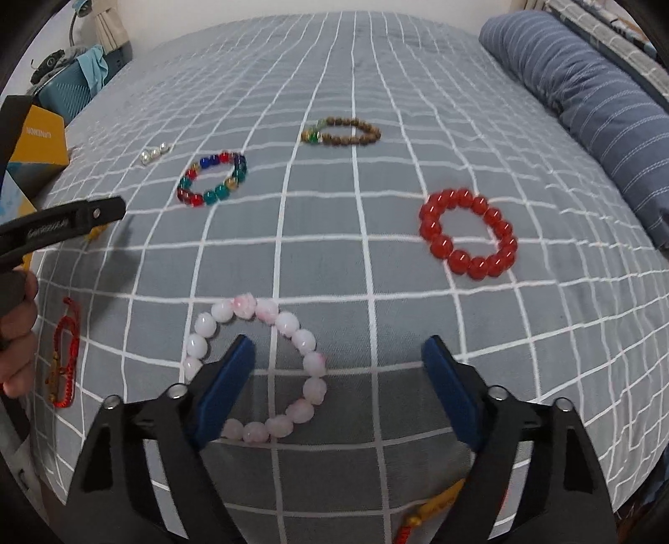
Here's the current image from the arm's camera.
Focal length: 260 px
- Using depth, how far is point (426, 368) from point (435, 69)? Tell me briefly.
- I'd say 56.0 centimetres.
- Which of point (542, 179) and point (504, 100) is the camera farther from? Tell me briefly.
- Farther: point (504, 100)
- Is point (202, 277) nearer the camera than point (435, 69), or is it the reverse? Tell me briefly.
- The closer one is point (202, 277).
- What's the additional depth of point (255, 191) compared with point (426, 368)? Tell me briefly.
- It's 5.8 centimetres deeper.
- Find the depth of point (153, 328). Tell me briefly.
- It's roughly 11.6 centimetres from the lens.
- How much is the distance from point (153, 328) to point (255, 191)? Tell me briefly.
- Close to 11.2 centimetres.
